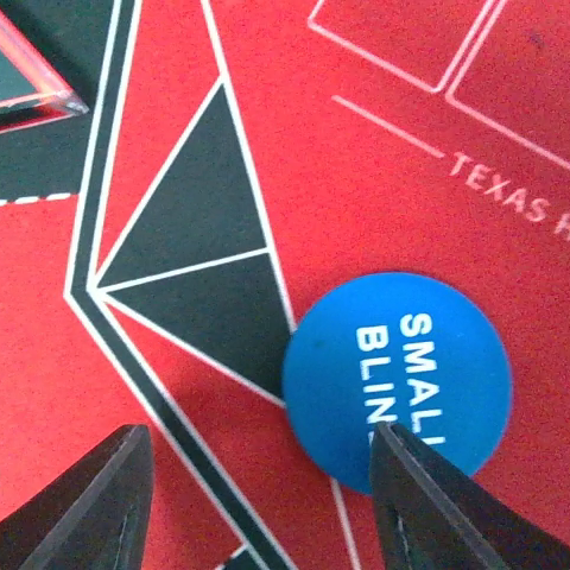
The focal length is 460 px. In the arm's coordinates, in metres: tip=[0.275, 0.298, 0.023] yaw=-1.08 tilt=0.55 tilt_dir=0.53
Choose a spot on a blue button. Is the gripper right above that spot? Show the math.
Blue button: pixel (393, 347)
Where the gripper would land: (261, 444)
Error right in the image ≈ 0.029 m
Error up in the image ≈ 0.022 m
Image right, in the arm's axes = (cos(yaw), sin(yaw)) = (cos(-1.08), sin(-1.08)) = (0.471, -0.882)
Image up, in the arm's axes = (-sin(yaw), cos(yaw)) = (0.882, 0.471)
Move = error right × image right + error up × image up = 0.029 × (0.471, -0.882) + 0.022 × (0.882, 0.471) = (0.033, -0.015) m
Target = tip + move = (0.275, 0.298) + (0.033, -0.015) = (0.308, 0.283) m
Length of the move = √(0.033² + (-0.015)²) = 0.036 m
Lined up (within 0.02 m)? 0.036 ≥ 0.02, so no
